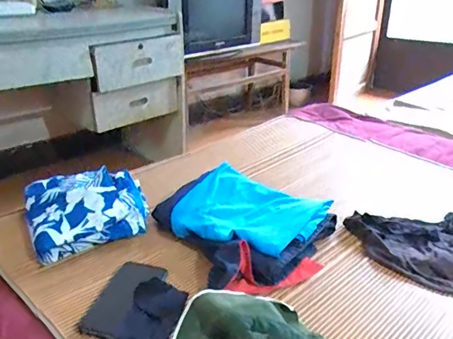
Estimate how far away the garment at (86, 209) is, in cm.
84.8
